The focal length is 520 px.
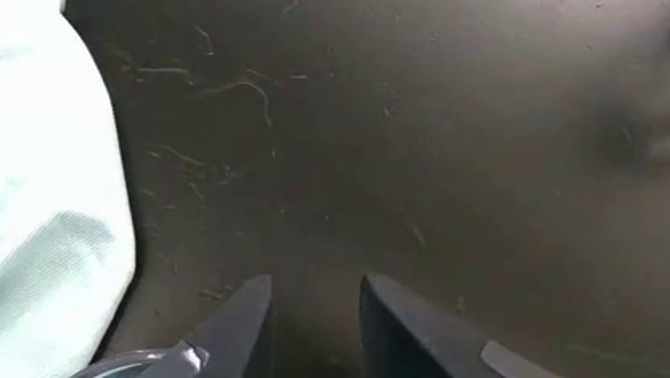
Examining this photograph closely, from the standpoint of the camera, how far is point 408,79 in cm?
24.3

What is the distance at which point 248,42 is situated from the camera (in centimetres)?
24.1

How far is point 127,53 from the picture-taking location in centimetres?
23.3

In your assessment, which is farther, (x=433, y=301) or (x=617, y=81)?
(x=617, y=81)

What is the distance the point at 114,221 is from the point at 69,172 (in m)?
0.027

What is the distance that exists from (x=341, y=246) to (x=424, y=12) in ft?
0.392

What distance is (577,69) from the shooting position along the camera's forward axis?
254 mm

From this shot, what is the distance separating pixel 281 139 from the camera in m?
0.229

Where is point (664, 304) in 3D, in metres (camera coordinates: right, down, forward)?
(0.133, 0.047, 0.225)

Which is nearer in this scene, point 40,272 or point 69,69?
point 40,272

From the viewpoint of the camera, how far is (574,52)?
0.841ft

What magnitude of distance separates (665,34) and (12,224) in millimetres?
298

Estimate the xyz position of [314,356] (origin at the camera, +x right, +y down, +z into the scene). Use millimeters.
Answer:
(-8, 65, 203)

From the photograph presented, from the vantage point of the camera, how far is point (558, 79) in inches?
9.89

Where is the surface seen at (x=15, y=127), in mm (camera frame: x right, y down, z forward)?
(-127, -25, 196)

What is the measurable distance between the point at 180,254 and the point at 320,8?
5.15 inches

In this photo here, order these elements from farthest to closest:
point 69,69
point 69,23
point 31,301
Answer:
1. point 69,23
2. point 69,69
3. point 31,301

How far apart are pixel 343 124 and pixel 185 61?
3.03 inches

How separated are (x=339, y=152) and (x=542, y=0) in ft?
0.410

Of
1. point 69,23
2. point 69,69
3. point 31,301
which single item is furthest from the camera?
point 69,23

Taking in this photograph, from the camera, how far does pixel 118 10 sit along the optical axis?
0.785 ft

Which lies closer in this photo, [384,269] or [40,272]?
[40,272]

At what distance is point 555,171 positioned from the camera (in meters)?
0.238
